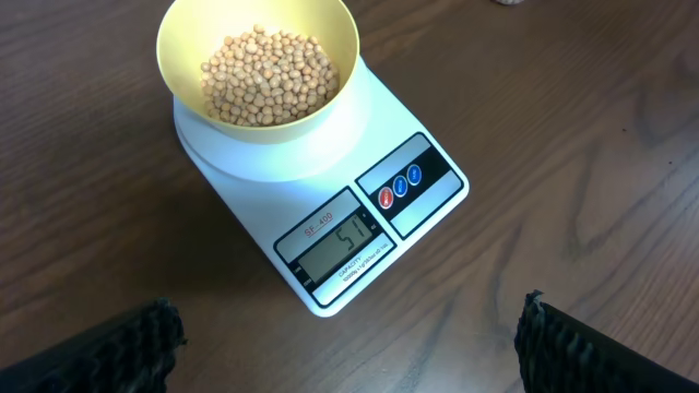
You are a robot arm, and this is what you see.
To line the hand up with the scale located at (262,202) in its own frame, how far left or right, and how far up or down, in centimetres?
Left: 6.1cm, then down: 3.8cm
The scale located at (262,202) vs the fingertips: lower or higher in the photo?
Higher
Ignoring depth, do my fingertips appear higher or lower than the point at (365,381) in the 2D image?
Higher
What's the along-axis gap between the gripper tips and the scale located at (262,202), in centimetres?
14.5cm
